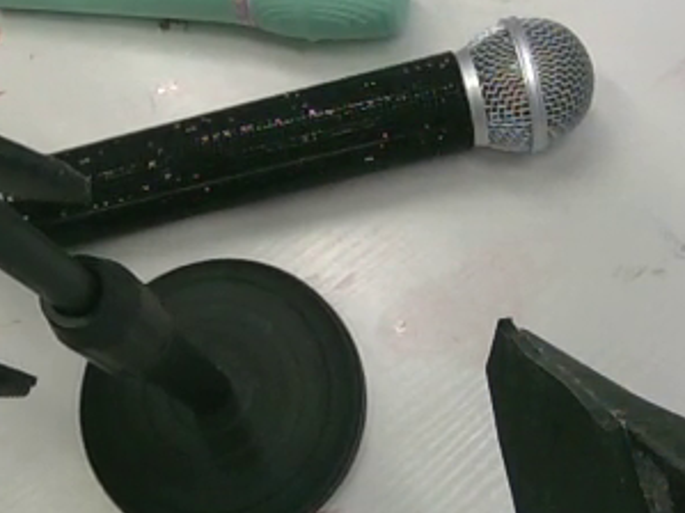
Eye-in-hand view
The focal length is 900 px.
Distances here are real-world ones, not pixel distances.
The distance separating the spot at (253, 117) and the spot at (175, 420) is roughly 11.8 cm.
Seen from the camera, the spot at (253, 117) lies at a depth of 34.4 cm.
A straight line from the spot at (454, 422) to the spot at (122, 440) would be 12.4 cm long.
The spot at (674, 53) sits 37.2 cm from the camera.
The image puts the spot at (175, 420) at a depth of 33.5 cm.
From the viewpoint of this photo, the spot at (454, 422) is 33.5 cm away.
